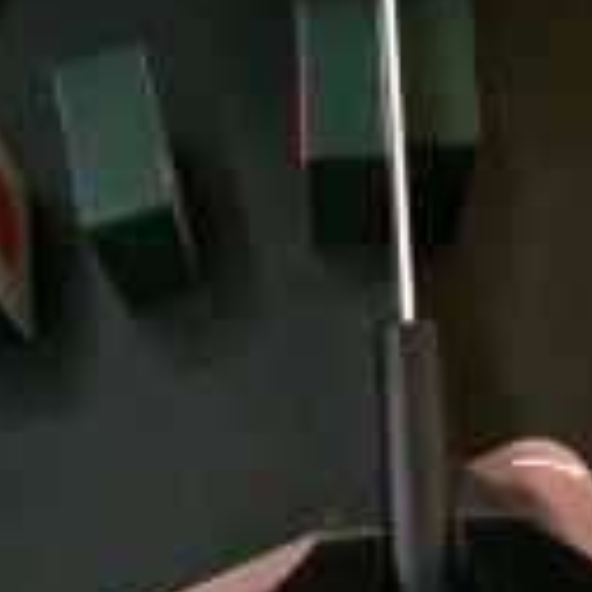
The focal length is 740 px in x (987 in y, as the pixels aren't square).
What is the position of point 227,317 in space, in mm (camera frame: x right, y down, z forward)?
(-21, 5, 235)

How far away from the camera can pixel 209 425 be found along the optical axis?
226 mm

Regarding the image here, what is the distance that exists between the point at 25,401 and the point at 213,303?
60 mm

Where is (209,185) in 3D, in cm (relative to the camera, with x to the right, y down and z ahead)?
(-2.7, -2.6, 24.8)

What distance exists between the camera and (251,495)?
0.22m

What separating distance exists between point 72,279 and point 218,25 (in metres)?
0.08

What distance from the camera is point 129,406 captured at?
23.0 cm

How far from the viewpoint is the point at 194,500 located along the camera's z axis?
22.0cm

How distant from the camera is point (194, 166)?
25.0 cm

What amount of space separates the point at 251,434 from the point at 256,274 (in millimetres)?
39

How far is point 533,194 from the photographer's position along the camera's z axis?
0.810 ft

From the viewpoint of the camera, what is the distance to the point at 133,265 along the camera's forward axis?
21.8 centimetres

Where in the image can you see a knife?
[397,171]

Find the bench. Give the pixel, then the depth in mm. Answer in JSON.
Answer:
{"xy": [82, 453], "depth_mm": 227}

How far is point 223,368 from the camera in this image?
231 mm

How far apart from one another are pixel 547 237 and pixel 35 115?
6.75 inches
